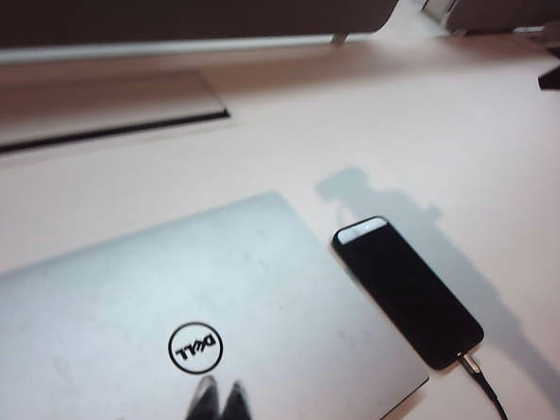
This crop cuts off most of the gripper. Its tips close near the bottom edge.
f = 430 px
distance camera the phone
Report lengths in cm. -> Around 41.6 cm.
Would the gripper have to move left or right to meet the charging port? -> My answer: right.
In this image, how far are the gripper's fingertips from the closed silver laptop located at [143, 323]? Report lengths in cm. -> It measures 23.8 cm.
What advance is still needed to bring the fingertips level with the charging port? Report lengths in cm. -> That'd be 22.8 cm.
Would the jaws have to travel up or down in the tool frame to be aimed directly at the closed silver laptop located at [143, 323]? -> Go down.
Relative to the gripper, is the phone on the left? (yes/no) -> no
